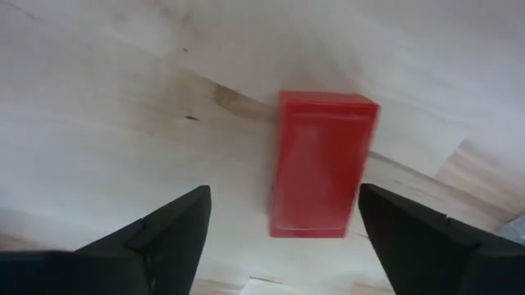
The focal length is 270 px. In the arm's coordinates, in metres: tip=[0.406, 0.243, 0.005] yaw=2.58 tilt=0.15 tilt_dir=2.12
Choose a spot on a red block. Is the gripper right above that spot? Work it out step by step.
Red block: pixel (322, 164)
Going straight down, the gripper lands at: (288, 194)
Gap right in the picture: about 0.014 m
Gap up in the picture: about 0.014 m
Picture right, in the arm's axes = (cos(yaw), sin(yaw)) = (cos(2.58), sin(2.58)) = (-0.846, 0.533)
Picture up, in the arm's axes = (-sin(yaw), cos(yaw)) = (-0.533, -0.846)
Move = gap right * picture right + gap up * picture up = 0.014 * (-0.846, 0.533) + 0.014 * (-0.533, -0.846) = (-0.019, -0.004) m
Target = tip + move = (0.406, 0.243) + (-0.019, -0.004) = (0.387, 0.239) m
Distance to move = sqrt((-0.019)^2 + (-0.004)^2) = 0.019 m
Lined up (within 0.02 m)? 0.019 < 0.02, so yes
